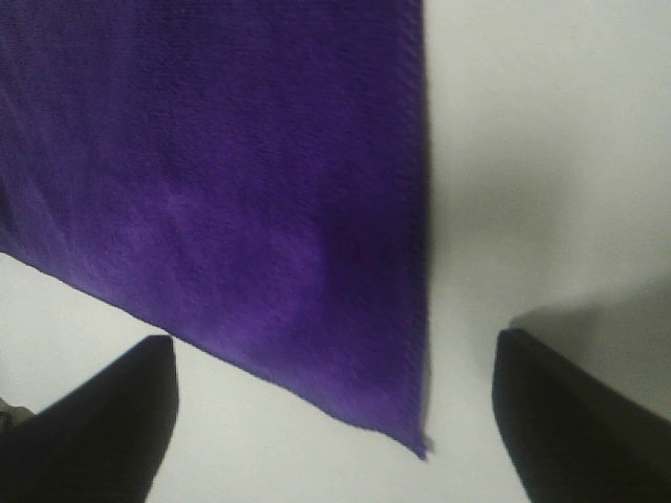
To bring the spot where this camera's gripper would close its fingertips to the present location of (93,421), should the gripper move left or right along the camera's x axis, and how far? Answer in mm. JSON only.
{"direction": "left", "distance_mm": 38}

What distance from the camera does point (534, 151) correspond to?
101 mm

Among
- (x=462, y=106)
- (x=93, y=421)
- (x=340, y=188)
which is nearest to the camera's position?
(x=93, y=421)

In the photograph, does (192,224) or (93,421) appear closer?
(93,421)

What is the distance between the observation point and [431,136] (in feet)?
0.373

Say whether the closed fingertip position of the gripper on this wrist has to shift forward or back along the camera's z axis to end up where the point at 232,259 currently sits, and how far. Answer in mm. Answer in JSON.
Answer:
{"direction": "forward", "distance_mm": 51}

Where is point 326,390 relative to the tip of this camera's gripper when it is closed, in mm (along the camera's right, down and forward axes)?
(-3, 17, 42)

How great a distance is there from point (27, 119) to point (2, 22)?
3.9 cm

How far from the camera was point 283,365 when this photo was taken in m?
0.172

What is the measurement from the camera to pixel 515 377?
0.113 m

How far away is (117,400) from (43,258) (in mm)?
202

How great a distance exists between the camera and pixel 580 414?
0.288 feet

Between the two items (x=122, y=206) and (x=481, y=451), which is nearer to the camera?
(x=481, y=451)

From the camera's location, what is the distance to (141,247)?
200 millimetres

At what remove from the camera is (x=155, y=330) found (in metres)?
0.230

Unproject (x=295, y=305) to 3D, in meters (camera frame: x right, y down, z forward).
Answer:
(-0.013, 0.022, 0.161)

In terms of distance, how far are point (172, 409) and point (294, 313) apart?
0.172 feet

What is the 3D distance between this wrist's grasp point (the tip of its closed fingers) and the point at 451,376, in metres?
0.031

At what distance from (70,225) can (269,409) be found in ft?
0.388

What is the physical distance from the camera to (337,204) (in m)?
0.137

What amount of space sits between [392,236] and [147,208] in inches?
4.00

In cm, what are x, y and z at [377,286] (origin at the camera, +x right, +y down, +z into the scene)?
(1.1, 1.4, 13.7)

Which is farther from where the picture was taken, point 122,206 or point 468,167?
point 122,206

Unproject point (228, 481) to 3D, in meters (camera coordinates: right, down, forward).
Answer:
(-0.047, 0.107, 0.229)

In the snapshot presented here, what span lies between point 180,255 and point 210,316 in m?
0.024

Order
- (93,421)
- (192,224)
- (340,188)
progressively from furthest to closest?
(192,224) > (340,188) > (93,421)

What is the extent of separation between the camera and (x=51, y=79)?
0.201 meters
